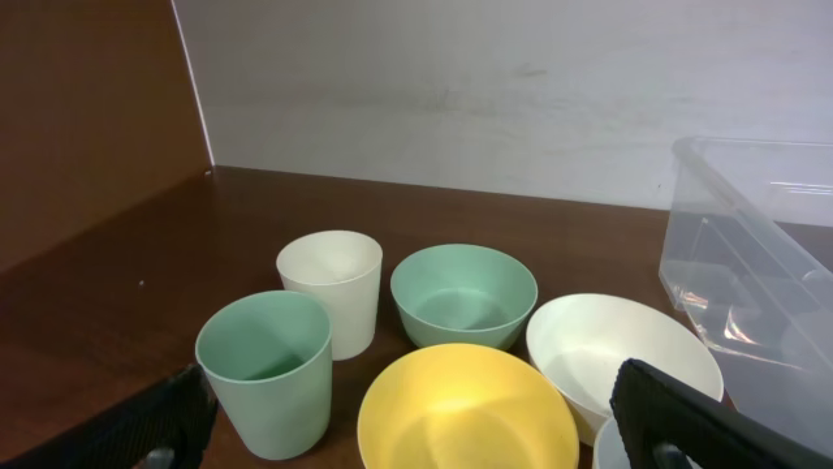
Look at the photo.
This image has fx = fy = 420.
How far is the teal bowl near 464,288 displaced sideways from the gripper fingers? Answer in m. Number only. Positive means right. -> 0.044
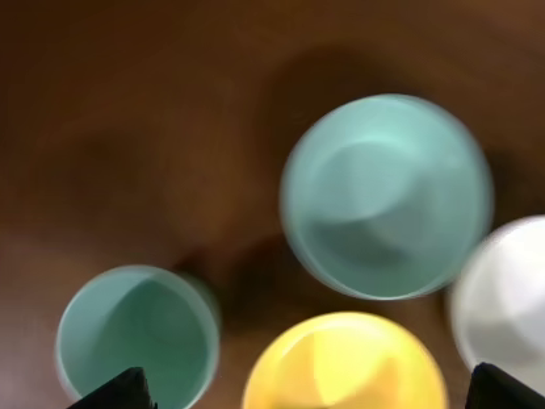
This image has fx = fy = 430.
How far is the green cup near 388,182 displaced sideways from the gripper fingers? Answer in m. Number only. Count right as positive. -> 0.051
